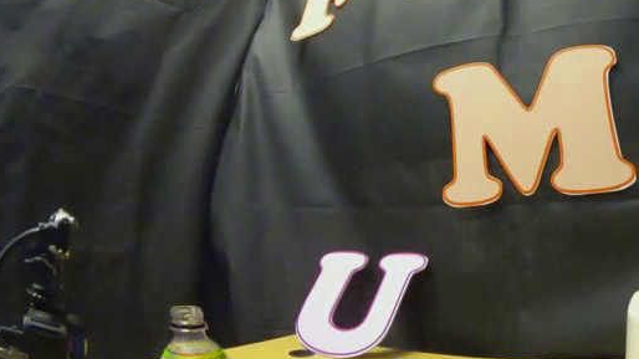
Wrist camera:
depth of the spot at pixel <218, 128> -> 133.3cm
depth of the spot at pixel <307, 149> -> 109.9cm
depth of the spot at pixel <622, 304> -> 49.7cm
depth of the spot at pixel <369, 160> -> 93.9cm
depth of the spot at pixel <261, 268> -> 112.8cm
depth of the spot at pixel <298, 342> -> 94.7cm
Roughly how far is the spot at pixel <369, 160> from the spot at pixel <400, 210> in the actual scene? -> 16.3cm
